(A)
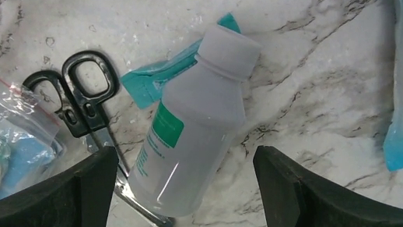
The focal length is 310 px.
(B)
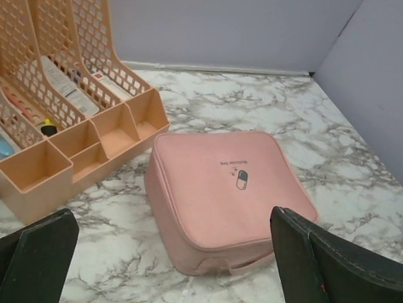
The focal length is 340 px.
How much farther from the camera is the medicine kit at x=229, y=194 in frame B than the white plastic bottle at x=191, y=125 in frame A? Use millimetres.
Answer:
375mm
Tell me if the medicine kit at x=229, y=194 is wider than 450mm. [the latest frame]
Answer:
no
